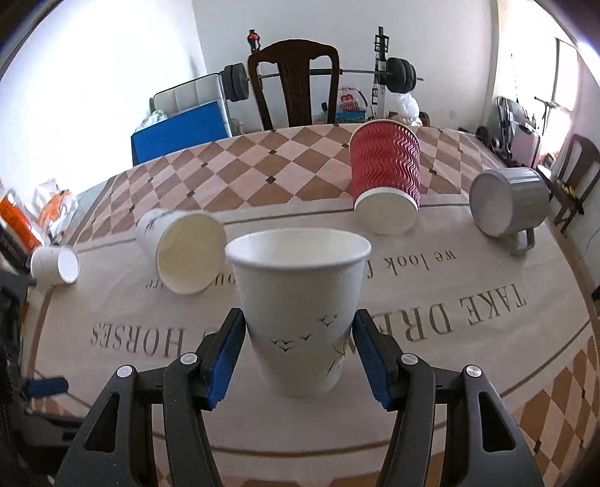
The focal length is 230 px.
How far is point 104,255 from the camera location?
0.849 ft

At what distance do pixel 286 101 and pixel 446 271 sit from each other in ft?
3.599

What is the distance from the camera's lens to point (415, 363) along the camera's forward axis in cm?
6.7

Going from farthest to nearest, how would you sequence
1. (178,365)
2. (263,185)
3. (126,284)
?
1. (263,185)
2. (126,284)
3. (178,365)

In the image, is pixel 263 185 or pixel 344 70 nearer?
pixel 263 185

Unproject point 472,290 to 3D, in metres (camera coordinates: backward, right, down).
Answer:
(-0.180, 0.173, 0.036)

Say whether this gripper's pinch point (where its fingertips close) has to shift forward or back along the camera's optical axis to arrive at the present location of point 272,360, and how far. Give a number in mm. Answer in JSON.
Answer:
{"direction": "back", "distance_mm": 23}

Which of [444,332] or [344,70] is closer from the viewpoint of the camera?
[444,332]

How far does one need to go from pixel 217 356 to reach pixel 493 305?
24.3 centimetres

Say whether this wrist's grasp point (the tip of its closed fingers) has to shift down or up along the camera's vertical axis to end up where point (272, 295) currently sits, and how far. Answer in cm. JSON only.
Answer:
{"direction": "up", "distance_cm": 2.1}

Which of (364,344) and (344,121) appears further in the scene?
(344,121)

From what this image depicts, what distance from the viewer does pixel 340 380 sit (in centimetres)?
15.2

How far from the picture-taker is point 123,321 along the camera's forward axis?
19.3cm

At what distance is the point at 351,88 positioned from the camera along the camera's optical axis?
1516mm

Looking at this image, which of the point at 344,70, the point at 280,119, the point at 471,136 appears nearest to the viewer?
the point at 471,136

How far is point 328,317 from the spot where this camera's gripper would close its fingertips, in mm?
40

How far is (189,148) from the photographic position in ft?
1.391

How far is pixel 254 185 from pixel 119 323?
249mm

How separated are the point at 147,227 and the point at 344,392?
0.731 feet

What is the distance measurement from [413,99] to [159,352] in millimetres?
2163

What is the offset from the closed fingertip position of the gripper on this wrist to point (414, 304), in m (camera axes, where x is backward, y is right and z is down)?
(-0.053, 0.101, 0.007)

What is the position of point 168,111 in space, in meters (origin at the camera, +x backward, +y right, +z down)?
(-0.937, -0.709, -0.785)

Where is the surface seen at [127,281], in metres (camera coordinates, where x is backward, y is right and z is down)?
(-0.226, -0.209, 0.033)

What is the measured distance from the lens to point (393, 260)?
213mm

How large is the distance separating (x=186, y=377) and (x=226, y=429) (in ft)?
0.390

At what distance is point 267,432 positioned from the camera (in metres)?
0.131

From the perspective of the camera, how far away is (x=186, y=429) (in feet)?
0.134
